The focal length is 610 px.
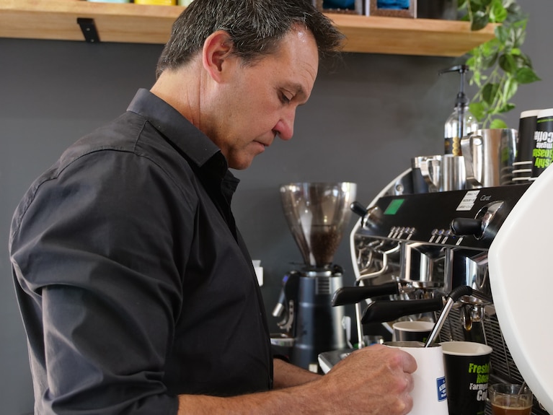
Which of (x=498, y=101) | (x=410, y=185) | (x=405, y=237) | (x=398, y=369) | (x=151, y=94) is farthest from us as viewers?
(x=498, y=101)

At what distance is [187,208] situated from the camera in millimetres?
726

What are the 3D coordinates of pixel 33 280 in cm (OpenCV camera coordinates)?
(-25, 7, 62)

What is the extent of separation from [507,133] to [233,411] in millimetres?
760

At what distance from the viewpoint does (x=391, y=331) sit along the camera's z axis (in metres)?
1.32

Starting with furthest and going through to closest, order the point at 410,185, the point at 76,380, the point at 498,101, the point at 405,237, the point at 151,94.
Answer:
1. the point at 498,101
2. the point at 410,185
3. the point at 405,237
4. the point at 151,94
5. the point at 76,380

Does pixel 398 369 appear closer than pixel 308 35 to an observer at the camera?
Yes

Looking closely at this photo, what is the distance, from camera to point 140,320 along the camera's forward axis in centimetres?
62

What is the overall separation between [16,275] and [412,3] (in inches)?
52.8

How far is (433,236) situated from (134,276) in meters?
0.53

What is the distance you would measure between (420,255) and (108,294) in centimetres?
55

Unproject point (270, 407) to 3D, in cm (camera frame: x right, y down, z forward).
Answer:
(-1, 23, 70)

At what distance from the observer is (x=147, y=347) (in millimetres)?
623

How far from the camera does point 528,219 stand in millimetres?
643

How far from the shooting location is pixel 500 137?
1.14 m

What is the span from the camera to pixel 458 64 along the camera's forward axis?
1984 mm

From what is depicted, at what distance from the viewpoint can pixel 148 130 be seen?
823mm

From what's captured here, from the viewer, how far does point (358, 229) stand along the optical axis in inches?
56.9

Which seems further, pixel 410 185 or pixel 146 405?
pixel 410 185

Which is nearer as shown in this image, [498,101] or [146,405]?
[146,405]

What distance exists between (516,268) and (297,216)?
114 centimetres

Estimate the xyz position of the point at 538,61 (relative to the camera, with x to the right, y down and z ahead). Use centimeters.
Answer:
(86, -48, 201)

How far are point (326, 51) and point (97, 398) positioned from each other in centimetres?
70
